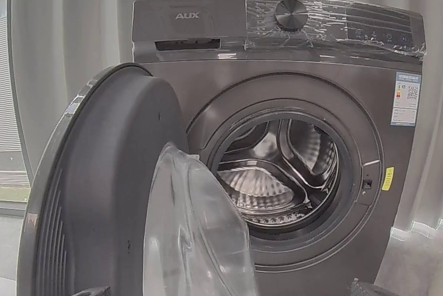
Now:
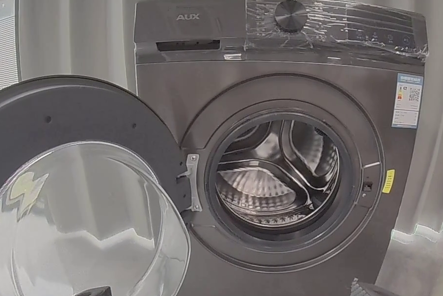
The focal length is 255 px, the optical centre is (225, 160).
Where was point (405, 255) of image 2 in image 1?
[403, 251]
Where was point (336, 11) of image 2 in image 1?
[336, 10]
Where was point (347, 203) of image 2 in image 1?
[347, 202]
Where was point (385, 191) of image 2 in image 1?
[385, 188]
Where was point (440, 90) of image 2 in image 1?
[435, 88]
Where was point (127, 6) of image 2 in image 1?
[122, 5]
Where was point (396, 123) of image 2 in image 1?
[395, 121]
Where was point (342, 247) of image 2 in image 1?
[342, 244]
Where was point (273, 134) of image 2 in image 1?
[271, 134]
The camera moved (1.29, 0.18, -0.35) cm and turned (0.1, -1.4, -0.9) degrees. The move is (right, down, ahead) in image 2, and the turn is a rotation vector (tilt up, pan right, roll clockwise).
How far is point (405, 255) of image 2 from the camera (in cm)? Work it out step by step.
In image 1: (403, 251)
Lens distortion: too large to triangulate
Depth by eye ~ 92.2 cm
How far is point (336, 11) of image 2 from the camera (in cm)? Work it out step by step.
In image 1: (336, 10)
Lens distortion: too large to triangulate
Depth by eye ~ 40.3 cm
